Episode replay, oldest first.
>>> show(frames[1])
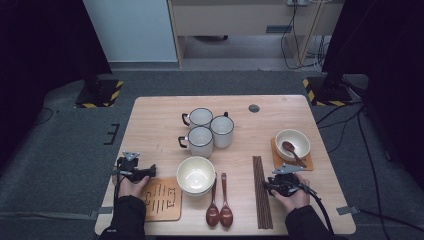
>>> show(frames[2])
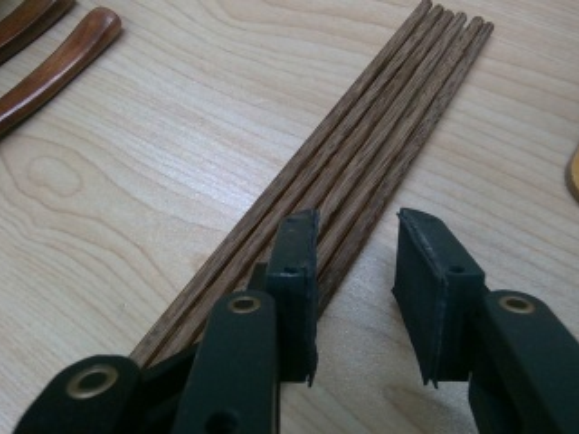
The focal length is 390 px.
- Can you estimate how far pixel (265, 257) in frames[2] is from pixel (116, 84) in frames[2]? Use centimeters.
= 9.9
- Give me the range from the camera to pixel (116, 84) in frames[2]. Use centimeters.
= 16.3
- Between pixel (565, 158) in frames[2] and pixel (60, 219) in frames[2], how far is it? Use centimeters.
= 17.1
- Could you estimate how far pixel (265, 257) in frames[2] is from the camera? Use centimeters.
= 12.0
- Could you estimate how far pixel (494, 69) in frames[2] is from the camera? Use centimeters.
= 14.0
